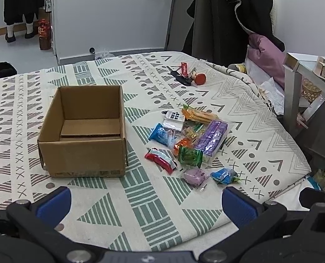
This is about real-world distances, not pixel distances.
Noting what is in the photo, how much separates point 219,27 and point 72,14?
1134 millimetres

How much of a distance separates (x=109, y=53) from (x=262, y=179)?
5.195ft

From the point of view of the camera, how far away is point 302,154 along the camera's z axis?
1.824 ft

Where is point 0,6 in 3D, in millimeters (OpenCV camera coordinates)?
(-1759, -1401, 1822)

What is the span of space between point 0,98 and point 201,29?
0.813 metres

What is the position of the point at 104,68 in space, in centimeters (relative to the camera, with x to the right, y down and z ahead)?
(-20.0, -21.9, 76.8)

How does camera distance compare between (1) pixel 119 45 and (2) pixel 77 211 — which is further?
(1) pixel 119 45

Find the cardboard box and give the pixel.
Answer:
[84,124]

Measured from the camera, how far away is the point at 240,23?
2.980ft

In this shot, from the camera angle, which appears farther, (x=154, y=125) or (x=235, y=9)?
(x=235, y=9)

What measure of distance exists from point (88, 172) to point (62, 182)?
59 millimetres

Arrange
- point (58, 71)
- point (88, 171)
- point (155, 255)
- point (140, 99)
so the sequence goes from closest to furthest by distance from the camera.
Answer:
1. point (155, 255)
2. point (88, 171)
3. point (140, 99)
4. point (58, 71)

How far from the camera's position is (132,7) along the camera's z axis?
5.262 feet

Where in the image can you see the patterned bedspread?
(137, 199)

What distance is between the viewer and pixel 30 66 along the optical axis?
5.261 ft

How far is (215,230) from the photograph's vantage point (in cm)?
39.0

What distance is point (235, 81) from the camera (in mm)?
730

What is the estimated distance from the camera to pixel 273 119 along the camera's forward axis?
626 millimetres

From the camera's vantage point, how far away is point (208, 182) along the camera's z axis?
46.1cm
